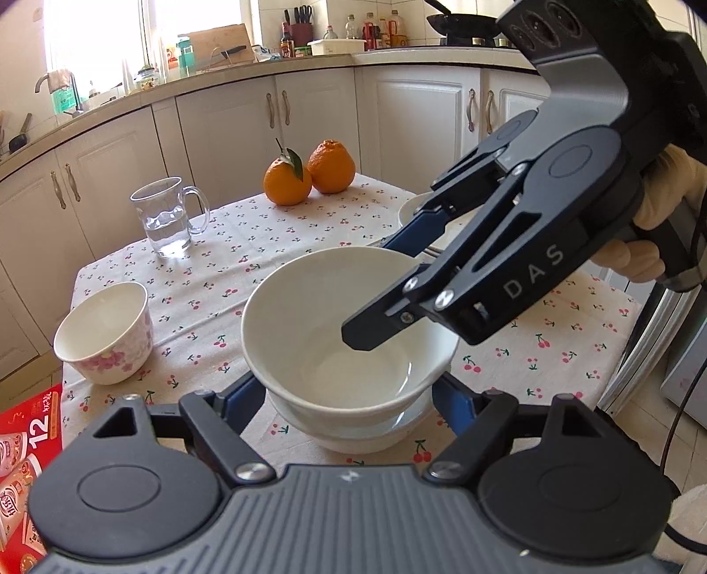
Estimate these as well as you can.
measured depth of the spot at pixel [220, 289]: 34.7 cm
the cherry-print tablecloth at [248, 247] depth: 41.5 cm
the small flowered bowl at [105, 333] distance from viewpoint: 26.4 cm
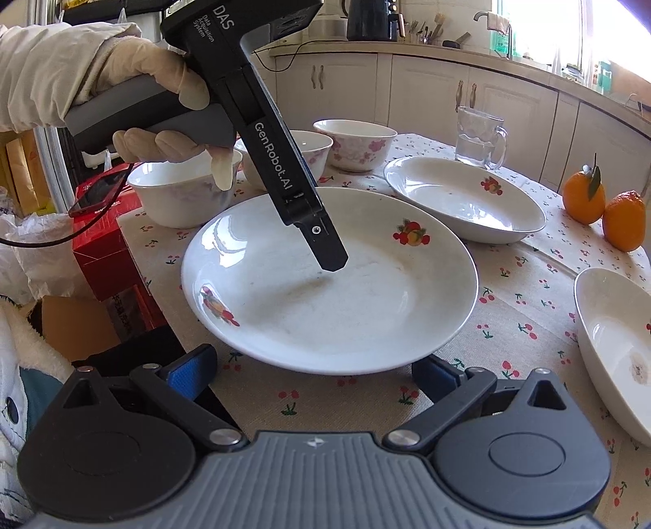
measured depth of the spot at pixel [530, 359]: 15.3 cm
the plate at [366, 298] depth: 19.1 cm
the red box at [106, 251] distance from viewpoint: 31.7 cm
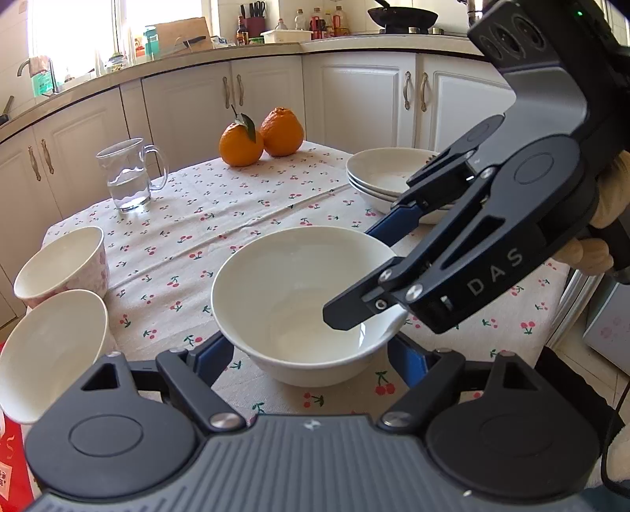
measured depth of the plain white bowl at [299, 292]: 19.3 cm
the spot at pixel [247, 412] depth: 15.2 cm
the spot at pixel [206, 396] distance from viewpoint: 6.9 cm
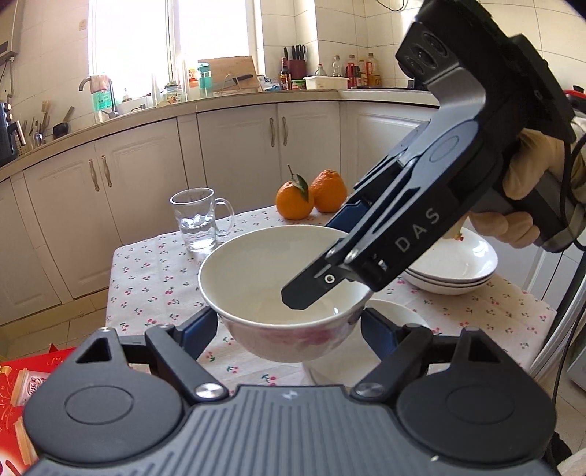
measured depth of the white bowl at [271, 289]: 18.9 cm
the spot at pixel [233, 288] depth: 17.2 cm
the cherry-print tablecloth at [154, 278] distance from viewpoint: 40.5 cm
